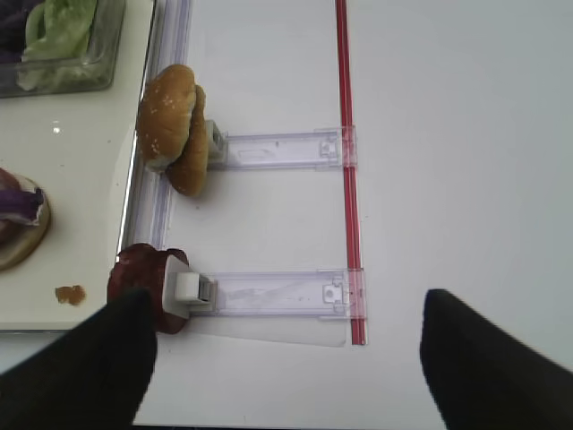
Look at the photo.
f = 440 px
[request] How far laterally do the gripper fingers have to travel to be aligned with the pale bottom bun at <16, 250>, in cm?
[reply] Looks like 22.2 cm to the left.
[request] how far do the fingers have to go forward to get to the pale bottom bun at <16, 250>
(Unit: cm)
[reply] About 22.5 cm along the axis.
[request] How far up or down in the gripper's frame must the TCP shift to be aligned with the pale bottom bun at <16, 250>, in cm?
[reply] Shift 9.6 cm down.
